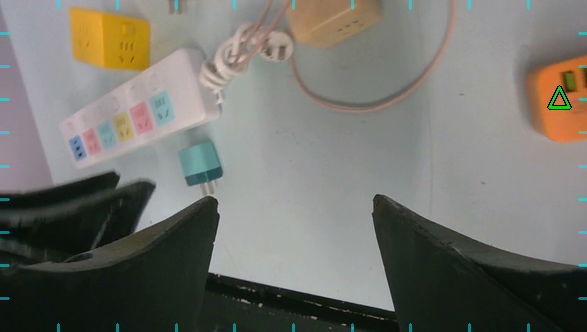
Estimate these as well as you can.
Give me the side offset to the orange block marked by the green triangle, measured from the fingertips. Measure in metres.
0.160 metres right
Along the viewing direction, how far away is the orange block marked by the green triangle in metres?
0.178 metres
